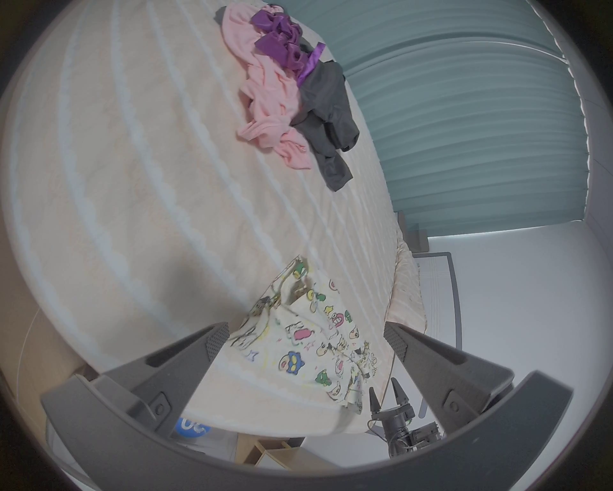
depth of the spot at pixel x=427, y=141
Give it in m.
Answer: 1.024 m
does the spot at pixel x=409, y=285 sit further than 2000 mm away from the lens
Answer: No
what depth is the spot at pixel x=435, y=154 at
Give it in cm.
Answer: 105.3 cm
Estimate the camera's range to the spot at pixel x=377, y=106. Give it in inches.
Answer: 40.4 in
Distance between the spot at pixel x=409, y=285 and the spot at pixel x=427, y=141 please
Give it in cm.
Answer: 116.3 cm
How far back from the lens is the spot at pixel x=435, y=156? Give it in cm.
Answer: 106.3 cm
